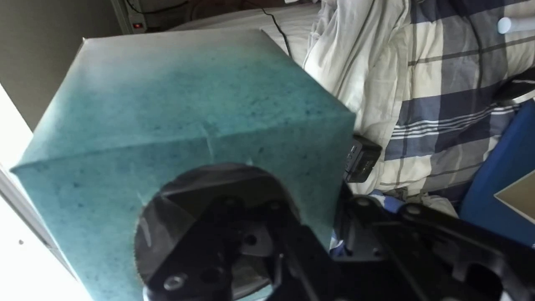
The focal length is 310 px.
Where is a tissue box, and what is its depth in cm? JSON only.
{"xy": [181, 100], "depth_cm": 11.4}
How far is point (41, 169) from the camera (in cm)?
8.7
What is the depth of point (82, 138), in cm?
9.5
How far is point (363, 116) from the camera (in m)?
0.641
